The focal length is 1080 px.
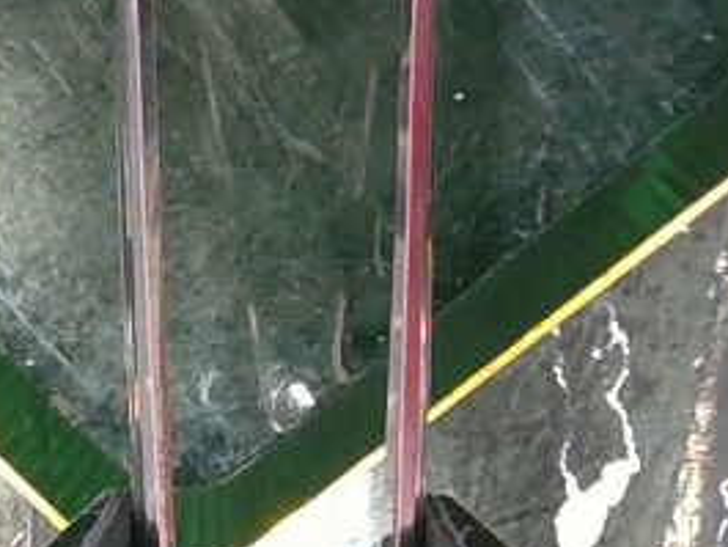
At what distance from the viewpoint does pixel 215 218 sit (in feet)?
0.721

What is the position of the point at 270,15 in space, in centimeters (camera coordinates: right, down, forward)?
(-1.8, -4.9, 21.1)

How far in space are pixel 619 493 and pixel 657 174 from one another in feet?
0.243

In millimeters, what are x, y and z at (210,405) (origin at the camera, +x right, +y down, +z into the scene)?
(-33, 29, 230)

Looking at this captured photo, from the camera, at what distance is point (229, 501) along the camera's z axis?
0.228 m

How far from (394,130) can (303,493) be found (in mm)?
75

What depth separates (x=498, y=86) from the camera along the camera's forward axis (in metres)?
0.216

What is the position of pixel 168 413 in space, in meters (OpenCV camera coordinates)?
(-0.039, 0.028, 0.209)

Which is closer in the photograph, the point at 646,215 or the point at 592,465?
the point at 646,215

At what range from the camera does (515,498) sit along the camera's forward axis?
243mm

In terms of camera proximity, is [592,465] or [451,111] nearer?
[451,111]

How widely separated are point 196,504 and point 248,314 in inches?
1.71

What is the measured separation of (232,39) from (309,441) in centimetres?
8.3

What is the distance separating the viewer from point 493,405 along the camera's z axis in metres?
0.237

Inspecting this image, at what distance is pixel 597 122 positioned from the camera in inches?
8.62

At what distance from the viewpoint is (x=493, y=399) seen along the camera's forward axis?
0.237m

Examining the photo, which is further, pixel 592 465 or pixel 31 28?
pixel 592 465

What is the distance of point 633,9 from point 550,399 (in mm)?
82

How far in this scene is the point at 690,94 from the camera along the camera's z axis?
218mm

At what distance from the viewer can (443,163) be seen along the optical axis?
8.63 inches

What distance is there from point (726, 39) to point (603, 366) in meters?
0.070
